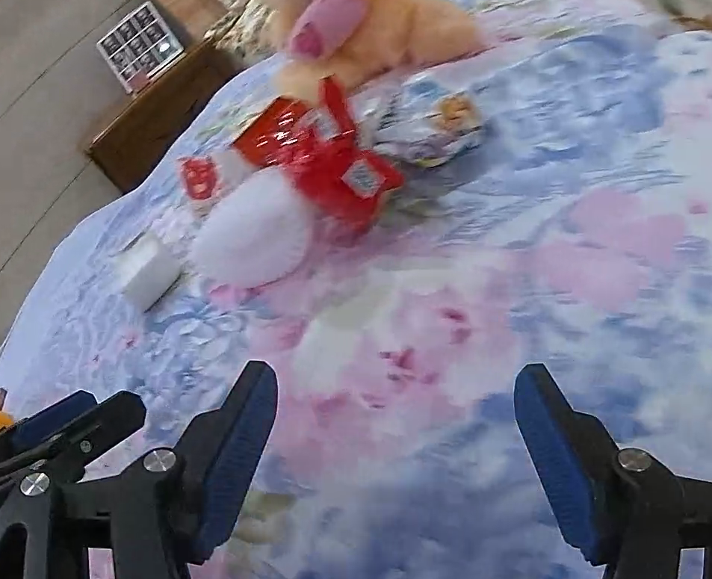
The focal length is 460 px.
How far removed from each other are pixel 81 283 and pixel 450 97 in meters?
0.456

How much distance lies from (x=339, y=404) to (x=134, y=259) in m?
0.240

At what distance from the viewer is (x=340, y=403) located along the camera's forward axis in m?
0.207

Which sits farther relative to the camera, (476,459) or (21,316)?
(21,316)

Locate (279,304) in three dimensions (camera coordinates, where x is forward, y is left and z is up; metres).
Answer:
(0.271, 0.045, -0.009)

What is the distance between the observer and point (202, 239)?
0.888 ft

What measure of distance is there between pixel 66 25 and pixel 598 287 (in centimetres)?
183.6

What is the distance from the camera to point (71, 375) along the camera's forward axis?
1.180ft

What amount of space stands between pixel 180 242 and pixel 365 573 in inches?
12.74

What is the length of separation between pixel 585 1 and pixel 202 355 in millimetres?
430

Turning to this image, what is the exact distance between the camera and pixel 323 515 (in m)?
0.176

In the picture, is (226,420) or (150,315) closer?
(226,420)

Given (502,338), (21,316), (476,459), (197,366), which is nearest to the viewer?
(476,459)

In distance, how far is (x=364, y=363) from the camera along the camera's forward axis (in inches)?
8.44

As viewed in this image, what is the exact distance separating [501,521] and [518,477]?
0.017 m

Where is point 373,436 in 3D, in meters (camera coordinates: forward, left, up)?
(0.188, -0.007, -0.062)

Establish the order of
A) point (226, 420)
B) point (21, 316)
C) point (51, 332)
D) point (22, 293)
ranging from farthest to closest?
1. point (22, 293)
2. point (21, 316)
3. point (51, 332)
4. point (226, 420)

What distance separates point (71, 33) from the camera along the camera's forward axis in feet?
4.104

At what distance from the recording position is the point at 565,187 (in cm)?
21.4

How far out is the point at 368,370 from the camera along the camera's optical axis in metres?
0.211

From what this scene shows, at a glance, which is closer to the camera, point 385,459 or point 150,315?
point 385,459

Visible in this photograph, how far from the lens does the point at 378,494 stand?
0.558ft

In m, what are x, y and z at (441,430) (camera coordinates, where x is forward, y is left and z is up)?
(0.175, -0.033, -0.056)
